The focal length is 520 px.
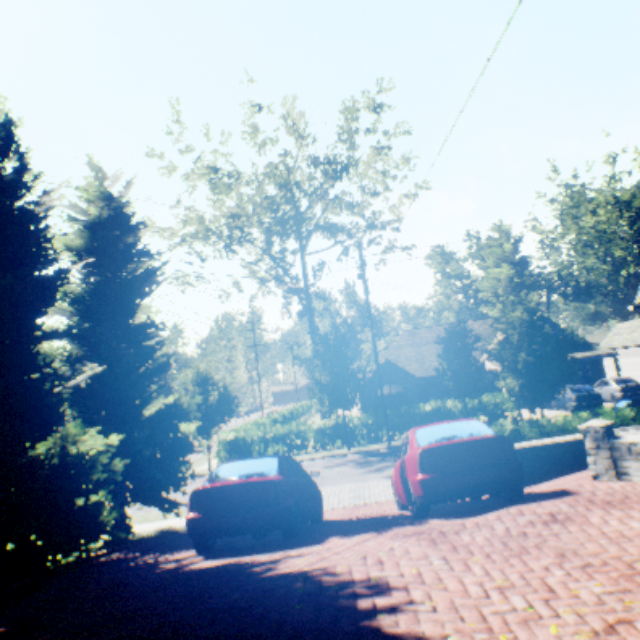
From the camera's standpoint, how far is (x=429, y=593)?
5512 millimetres

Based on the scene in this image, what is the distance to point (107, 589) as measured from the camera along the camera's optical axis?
8.50 m

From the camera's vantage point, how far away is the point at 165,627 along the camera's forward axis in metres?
5.84

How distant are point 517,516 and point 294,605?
11.7ft

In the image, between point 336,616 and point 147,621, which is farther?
point 147,621

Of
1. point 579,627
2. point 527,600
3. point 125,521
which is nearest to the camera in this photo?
point 579,627

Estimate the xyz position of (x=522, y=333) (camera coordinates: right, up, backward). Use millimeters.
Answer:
(7909, -455, -19818)

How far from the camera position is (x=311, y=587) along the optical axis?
626 cm

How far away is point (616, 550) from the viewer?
226 inches

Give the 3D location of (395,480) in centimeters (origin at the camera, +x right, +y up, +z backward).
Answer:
(170, -348, -1178)

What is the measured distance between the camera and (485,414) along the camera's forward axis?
32.6 m

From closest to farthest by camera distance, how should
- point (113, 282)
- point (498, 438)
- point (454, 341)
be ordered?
1. point (498, 438)
2. point (113, 282)
3. point (454, 341)

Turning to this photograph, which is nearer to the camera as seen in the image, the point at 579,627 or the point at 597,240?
the point at 579,627

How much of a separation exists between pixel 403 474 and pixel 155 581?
4.55 metres

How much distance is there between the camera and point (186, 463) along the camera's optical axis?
17.9 m

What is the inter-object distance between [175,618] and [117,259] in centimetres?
1350

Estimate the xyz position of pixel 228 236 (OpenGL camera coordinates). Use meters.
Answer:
(-6.74, 6.41, -38.71)

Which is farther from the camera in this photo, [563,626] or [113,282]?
[113,282]

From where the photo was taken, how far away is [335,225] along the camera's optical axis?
107 ft

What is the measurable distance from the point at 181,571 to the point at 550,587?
5846mm

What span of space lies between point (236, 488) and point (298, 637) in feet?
15.8

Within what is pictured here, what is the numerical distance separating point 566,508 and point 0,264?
1193cm

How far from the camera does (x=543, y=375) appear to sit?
64.6 ft
